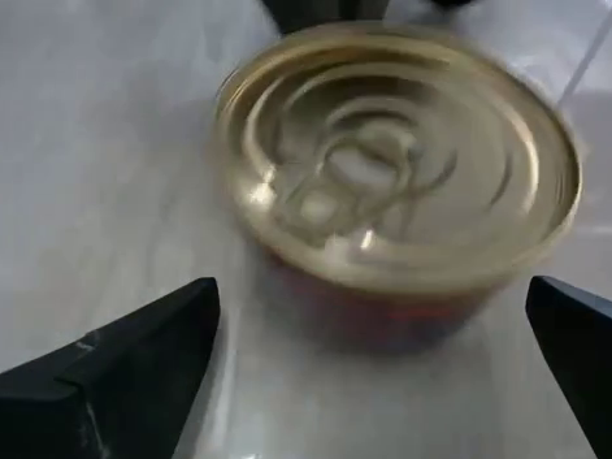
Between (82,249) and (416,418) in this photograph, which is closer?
(416,418)

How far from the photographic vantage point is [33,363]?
6.7 centimetres

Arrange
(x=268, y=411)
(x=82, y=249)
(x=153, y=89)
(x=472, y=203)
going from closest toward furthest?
(x=472, y=203) < (x=268, y=411) < (x=82, y=249) < (x=153, y=89)

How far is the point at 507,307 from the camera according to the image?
0.369ft

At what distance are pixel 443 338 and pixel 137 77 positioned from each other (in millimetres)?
151

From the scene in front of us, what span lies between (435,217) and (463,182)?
11 millimetres

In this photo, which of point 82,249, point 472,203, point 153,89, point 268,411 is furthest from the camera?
point 153,89

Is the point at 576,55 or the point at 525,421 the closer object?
the point at 525,421

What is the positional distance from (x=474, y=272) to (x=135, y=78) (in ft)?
0.510

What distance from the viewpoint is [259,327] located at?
111mm

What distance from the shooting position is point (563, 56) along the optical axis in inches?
7.42

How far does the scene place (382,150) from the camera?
88mm

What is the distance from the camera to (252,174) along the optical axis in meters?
0.082

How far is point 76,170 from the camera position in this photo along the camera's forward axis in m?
0.142

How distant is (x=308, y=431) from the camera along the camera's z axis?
95 millimetres

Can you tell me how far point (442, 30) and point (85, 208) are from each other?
0.175m

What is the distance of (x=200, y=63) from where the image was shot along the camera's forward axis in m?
0.180

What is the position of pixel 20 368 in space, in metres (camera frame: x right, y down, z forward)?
(-0.042, 0.021, 0.066)

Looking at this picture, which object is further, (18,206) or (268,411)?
(18,206)

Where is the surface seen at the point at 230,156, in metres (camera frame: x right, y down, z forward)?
(-0.014, -0.014, 0.083)

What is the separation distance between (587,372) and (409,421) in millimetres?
40

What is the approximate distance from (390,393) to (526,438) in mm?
33

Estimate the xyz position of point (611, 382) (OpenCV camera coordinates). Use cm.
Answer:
(5.8, 2.9, 7.4)
